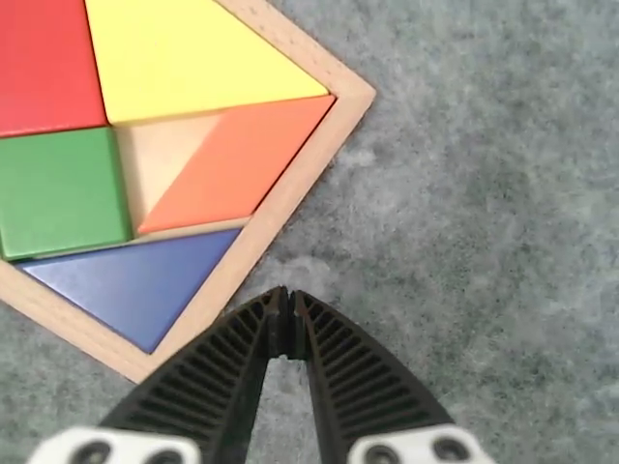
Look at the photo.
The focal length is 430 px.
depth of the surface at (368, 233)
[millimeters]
From the viewpoint of this photo, the surface at (368, 233) is 159 mm away.
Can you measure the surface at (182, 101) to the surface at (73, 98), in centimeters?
The distance of the surface at (182, 101) from the surface at (73, 98) is about 3.2 cm.
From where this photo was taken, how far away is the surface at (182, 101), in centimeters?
Looking through the camera, the surface at (182, 101) is about 14.0 cm away.
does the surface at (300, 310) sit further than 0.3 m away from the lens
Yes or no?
No
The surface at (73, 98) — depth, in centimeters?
The surface at (73, 98) is at a depth of 13.4 cm.
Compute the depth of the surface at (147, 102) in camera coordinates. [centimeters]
The distance from the camera to the surface at (147, 102) is 13.8 cm.
